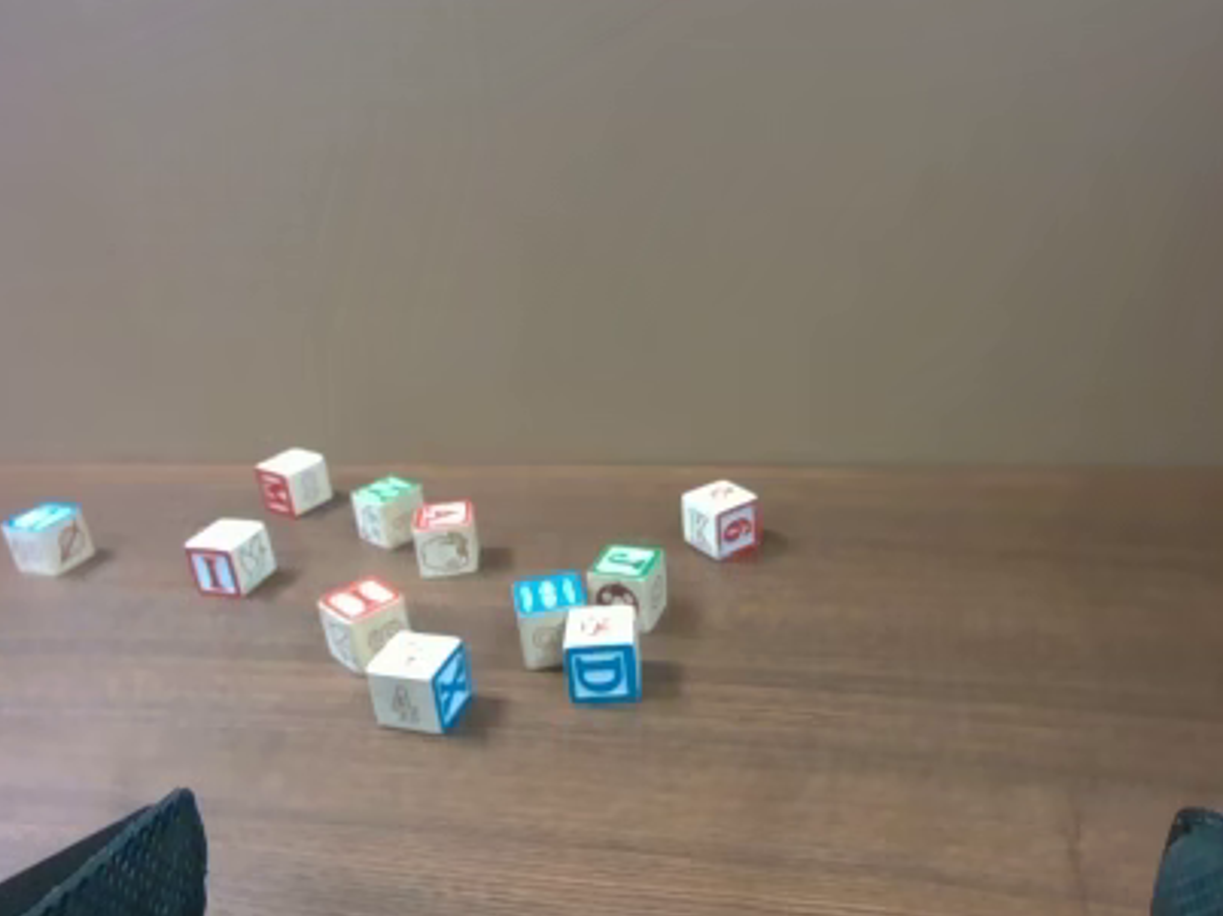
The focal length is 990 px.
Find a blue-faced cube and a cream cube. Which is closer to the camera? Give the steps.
Blue-faced cube: at (552, 597), depth ≈ 43.8 cm
Cream cube: at (235, 558), depth ≈ 51.5 cm
Depths: 43.8 < 51.5
Closer to the camera: blue-faced cube
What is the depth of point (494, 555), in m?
0.546
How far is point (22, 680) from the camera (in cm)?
46.2
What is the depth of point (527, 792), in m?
0.370
